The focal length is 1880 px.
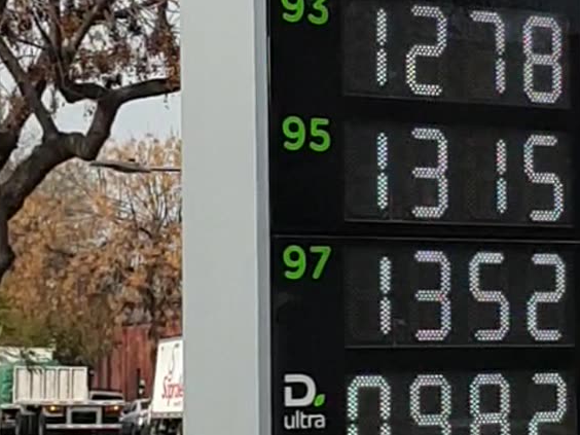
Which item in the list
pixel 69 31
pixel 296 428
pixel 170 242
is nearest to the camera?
pixel 296 428

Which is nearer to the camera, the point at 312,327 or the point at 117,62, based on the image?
the point at 312,327

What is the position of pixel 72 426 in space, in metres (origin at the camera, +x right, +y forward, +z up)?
(-7.94, 69.40, -7.63)

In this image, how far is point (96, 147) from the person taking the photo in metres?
19.6

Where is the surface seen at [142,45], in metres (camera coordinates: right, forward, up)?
(-1.49, 19.22, 1.74)

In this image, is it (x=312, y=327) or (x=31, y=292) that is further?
(x=31, y=292)

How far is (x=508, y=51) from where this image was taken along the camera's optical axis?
18.7 feet

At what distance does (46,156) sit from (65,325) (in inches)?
2407

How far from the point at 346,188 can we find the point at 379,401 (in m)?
0.62

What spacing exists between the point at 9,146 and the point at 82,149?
1.94m

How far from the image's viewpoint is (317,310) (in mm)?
5321

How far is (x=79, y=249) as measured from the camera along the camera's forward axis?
70.7 metres

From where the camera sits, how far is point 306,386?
17.3 ft

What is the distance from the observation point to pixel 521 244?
5.61 m

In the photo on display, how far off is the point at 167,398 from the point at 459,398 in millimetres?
51949

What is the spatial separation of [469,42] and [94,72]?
46.5 ft

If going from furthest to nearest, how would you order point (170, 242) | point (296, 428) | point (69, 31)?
point (170, 242), point (69, 31), point (296, 428)

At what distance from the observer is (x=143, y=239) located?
6812 cm

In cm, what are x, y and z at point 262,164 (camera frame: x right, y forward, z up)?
(-8, 530, 15)

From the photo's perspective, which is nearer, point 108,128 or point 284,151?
point 284,151

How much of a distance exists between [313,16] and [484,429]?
51.8 inches

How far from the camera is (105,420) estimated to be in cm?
6977

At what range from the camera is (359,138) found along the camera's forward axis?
5.44 metres
